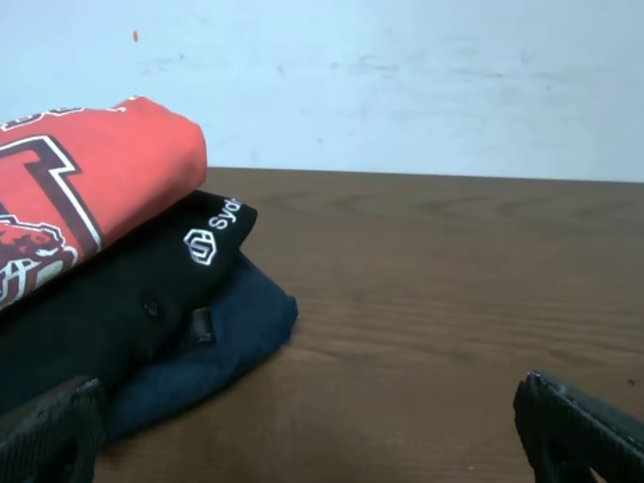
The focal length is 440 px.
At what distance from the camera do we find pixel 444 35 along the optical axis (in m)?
0.529

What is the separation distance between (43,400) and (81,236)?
0.436 feet

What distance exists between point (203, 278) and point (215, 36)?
0.380 meters

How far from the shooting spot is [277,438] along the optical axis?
0.266 metres

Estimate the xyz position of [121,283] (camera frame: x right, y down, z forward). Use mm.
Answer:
(-100, 21, 214)

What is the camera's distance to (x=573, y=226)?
515 mm

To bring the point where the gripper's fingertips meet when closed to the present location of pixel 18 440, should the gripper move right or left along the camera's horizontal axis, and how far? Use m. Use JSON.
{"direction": "left", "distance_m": 0.045}

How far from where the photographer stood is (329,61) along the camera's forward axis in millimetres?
538

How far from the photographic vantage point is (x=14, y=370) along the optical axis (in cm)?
18.2

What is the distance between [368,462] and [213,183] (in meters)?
0.407

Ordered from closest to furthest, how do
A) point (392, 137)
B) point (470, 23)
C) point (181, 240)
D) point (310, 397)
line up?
point (181, 240)
point (310, 397)
point (470, 23)
point (392, 137)

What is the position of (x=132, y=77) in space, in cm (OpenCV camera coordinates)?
(-23.8, -20.6, 53.9)

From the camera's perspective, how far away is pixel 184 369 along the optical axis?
0.256 m

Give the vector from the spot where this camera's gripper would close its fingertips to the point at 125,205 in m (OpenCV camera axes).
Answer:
(-0.091, -0.051, 0.109)

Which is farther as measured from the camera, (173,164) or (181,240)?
(181,240)

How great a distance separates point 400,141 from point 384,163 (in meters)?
0.036

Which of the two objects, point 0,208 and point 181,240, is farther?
point 181,240

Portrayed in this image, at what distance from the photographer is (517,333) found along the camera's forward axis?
35.8 cm

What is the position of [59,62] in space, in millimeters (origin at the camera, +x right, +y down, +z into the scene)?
(-324, -221, 526)

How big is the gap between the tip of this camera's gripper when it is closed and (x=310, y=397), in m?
0.210

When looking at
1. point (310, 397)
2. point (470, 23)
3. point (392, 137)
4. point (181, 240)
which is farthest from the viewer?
point (392, 137)

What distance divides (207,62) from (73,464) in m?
0.531

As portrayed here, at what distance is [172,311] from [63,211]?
0.250 ft

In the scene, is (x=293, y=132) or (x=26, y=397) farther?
(x=293, y=132)

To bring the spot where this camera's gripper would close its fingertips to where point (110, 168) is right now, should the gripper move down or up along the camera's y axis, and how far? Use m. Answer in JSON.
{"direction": "up", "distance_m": 0.068}

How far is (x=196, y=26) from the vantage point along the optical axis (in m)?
0.513

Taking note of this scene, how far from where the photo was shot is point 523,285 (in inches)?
16.28
